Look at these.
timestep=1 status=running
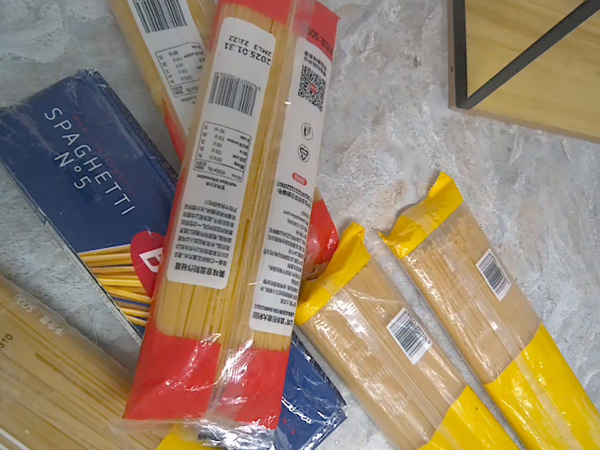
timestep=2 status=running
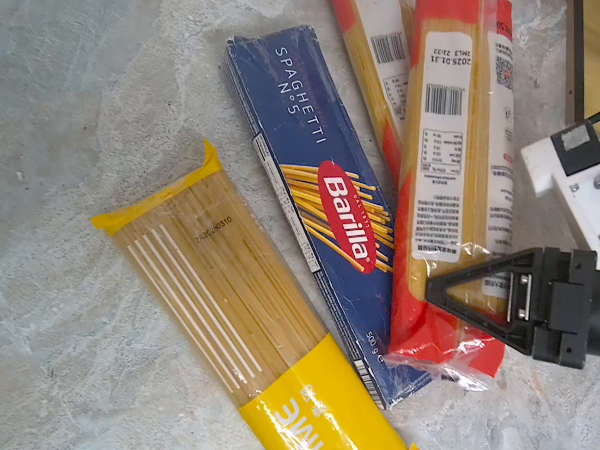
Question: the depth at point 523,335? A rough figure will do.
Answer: 22 centimeters

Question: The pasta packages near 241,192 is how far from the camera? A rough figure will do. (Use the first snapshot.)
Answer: 26 centimeters

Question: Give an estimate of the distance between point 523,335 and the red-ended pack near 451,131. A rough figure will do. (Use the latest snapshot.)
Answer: 15 centimeters

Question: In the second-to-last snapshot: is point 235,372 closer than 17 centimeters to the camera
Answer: no

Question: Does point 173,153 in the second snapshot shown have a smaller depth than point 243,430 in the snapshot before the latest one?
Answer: no

